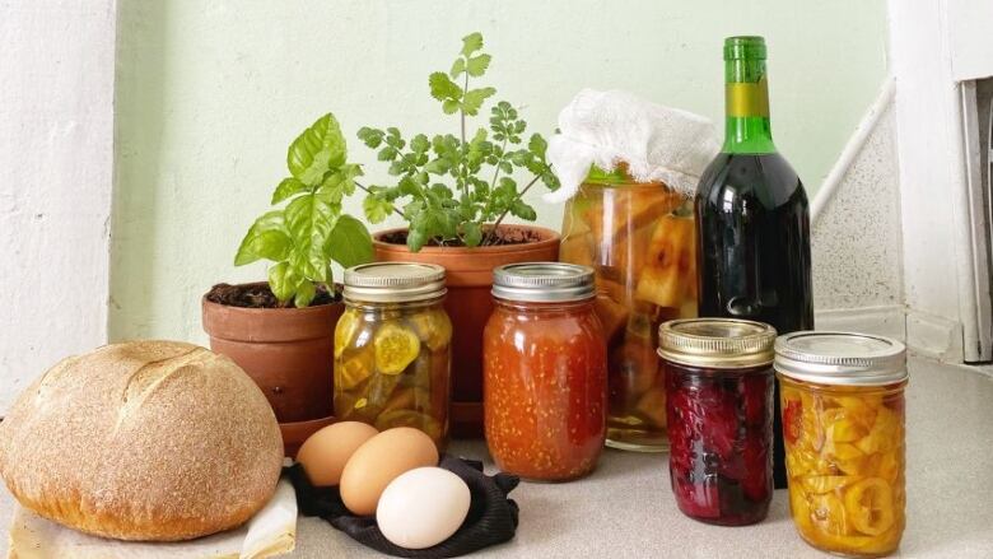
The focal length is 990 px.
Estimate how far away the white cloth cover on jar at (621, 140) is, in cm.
106.7
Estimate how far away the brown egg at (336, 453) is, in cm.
94.4
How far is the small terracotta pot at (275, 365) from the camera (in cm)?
104.9
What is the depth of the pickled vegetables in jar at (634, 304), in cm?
106.5
